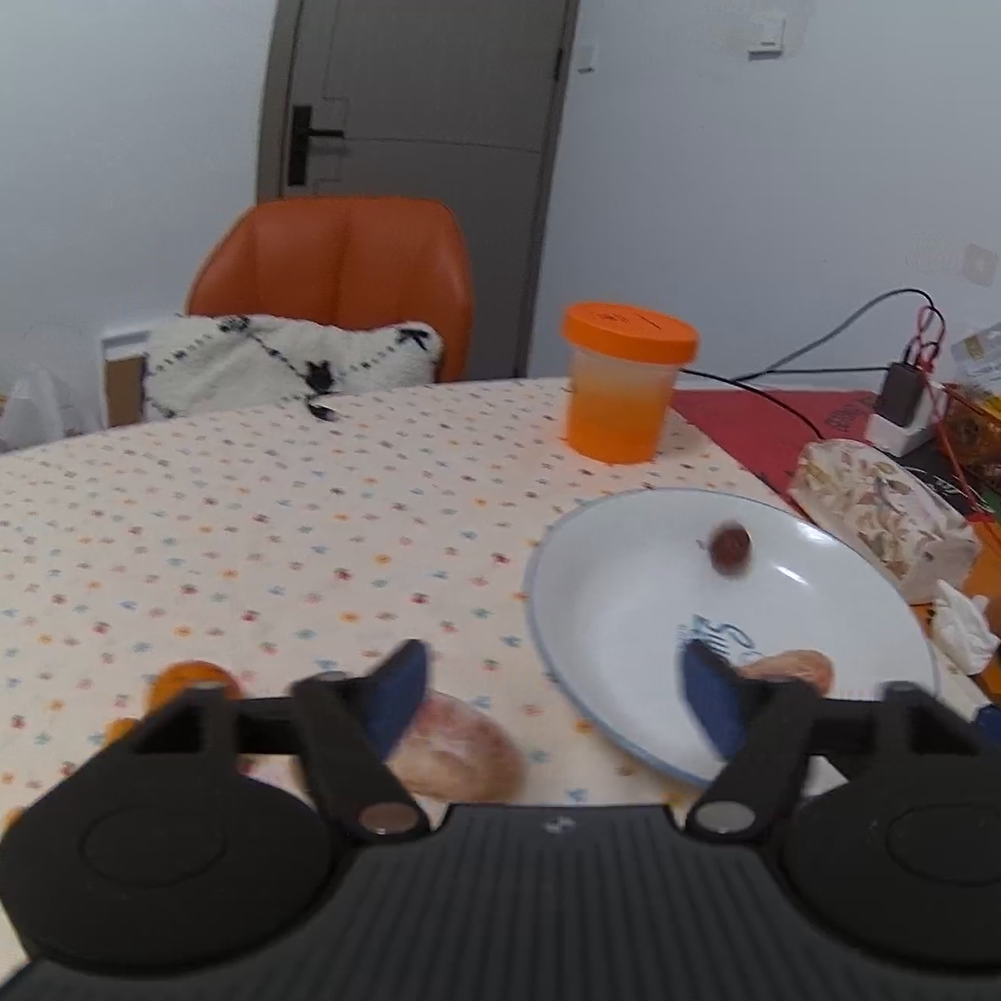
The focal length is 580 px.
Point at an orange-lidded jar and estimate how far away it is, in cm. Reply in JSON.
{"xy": [630, 356], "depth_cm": 38.5}
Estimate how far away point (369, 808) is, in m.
0.062
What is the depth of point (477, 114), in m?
1.364
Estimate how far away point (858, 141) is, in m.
0.704
